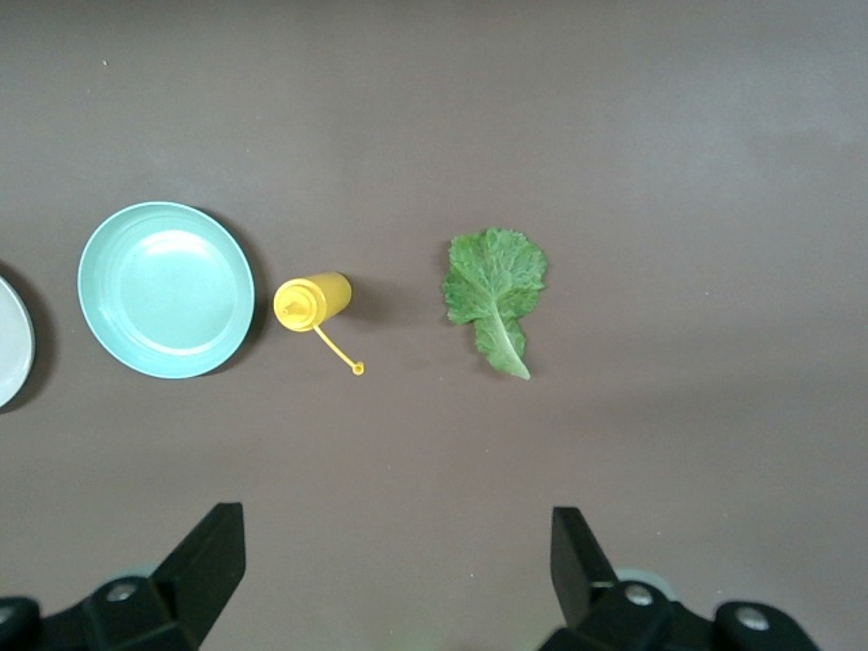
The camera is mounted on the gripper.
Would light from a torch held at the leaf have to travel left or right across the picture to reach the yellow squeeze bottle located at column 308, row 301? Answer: Left
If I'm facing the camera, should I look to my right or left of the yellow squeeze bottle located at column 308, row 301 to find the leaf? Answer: Left
